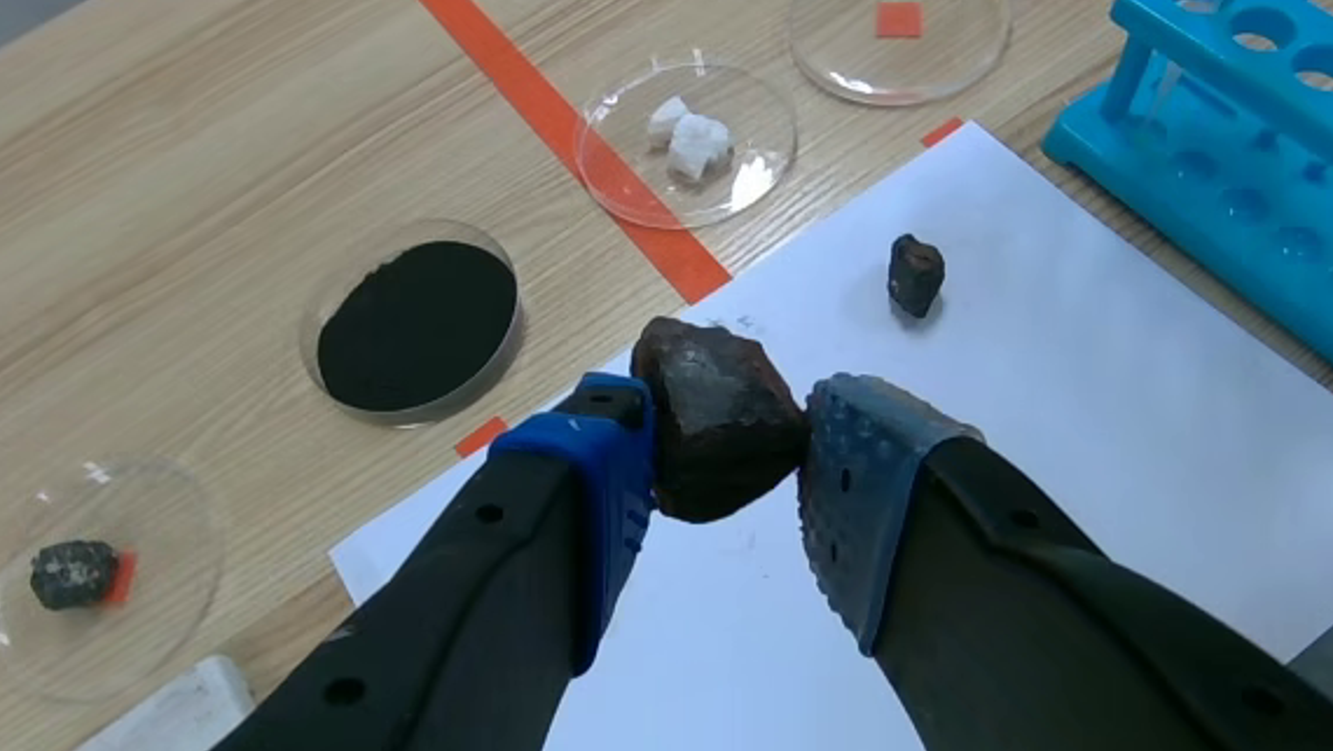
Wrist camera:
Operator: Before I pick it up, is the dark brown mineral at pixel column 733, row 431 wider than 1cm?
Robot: yep
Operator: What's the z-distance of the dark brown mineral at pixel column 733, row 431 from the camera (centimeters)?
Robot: 13.5cm
